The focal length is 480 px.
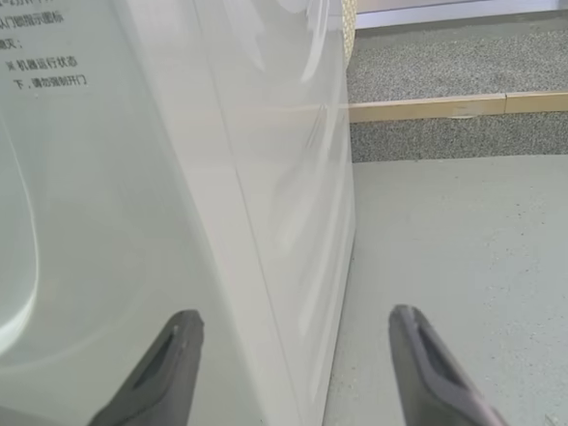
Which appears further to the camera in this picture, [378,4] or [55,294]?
[378,4]

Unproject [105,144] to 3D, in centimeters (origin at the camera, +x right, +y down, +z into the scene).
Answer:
(-6.7, -2.6, 18.4)

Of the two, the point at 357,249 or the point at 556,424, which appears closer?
the point at 556,424

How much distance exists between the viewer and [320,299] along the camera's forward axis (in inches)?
18.13

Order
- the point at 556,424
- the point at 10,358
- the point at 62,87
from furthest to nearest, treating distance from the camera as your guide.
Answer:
the point at 556,424 → the point at 10,358 → the point at 62,87

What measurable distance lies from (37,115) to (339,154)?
16.40 inches

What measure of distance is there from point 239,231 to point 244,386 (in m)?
0.097

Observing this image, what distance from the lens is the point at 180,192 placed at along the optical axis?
193 millimetres

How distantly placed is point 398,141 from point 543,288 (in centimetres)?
36.6

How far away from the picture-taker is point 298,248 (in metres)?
0.370

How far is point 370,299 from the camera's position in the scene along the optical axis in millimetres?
632

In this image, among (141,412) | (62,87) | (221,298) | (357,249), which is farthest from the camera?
(357,249)

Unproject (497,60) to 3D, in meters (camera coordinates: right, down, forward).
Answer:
(0.389, -0.277, 0.878)

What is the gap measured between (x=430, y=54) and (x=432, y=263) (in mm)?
468

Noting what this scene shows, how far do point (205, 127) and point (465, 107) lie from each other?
0.699 metres

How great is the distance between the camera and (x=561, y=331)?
54.4 centimetres

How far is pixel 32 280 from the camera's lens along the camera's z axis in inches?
10.64

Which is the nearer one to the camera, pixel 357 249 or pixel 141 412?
pixel 141 412

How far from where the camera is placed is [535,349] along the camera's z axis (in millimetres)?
532

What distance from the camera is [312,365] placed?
429 millimetres

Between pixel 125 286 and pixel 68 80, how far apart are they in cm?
10.5

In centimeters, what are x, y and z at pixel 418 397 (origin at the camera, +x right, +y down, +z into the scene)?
(2.4, 3.3, 8.1)

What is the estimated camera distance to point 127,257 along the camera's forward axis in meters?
0.222
